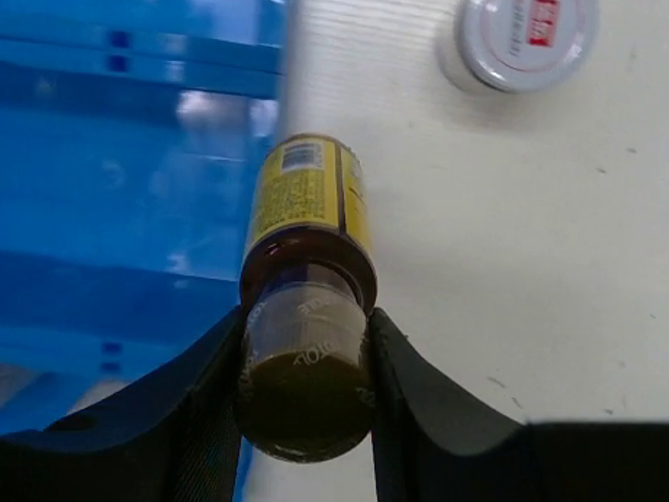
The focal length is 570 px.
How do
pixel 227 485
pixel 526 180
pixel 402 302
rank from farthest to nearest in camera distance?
pixel 402 302 > pixel 526 180 > pixel 227 485

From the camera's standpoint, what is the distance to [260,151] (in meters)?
0.318

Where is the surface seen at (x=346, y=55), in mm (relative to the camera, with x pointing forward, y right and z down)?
(357, 7, -122)

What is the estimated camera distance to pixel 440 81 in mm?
359

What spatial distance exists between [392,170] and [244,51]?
0.131 m

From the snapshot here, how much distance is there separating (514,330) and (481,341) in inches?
0.96

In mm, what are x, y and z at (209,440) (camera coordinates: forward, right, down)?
(95, -21, 32)

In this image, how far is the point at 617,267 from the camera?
15.10 inches

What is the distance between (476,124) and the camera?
364 millimetres

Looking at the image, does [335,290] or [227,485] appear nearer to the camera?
[227,485]

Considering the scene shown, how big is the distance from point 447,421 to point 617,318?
366 millimetres

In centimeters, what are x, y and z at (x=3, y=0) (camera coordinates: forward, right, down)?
(35.4, -20.8, -15.7)

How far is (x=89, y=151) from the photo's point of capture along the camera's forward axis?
0.376 meters

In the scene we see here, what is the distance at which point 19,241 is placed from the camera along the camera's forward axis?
392 mm

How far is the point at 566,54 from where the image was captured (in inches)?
10.35

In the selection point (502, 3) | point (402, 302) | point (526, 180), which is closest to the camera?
point (502, 3)

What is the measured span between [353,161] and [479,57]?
100 millimetres

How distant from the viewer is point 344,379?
0.358ft

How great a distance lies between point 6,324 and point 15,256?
4.42 inches

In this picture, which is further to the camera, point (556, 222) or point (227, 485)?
point (556, 222)

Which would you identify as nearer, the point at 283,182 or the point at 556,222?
the point at 283,182

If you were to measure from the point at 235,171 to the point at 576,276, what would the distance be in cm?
24.1

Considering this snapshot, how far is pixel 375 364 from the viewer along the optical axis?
0.370 feet
